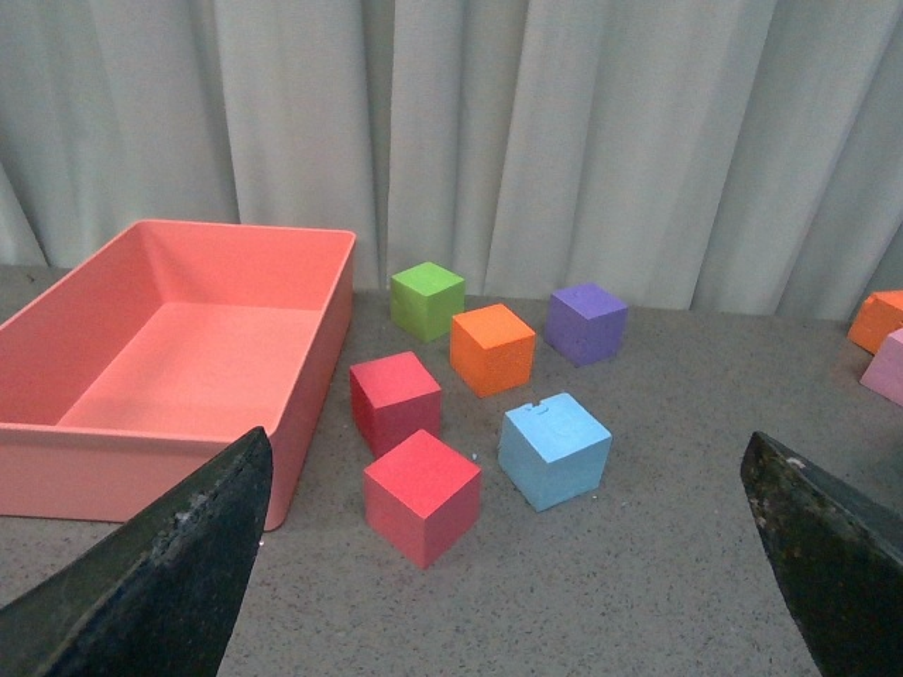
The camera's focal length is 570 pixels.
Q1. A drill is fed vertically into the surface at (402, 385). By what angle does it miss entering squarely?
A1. Roughly 0°

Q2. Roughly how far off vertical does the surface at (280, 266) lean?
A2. Roughly 1°

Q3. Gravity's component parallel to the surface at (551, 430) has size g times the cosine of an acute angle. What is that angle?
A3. Roughly 89°

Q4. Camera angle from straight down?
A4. Roughly 57°

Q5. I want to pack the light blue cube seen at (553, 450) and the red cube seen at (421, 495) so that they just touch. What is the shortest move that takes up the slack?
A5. Roughly 4.6 centimetres

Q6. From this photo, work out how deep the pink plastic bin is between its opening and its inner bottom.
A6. Roughly 9.9 centimetres

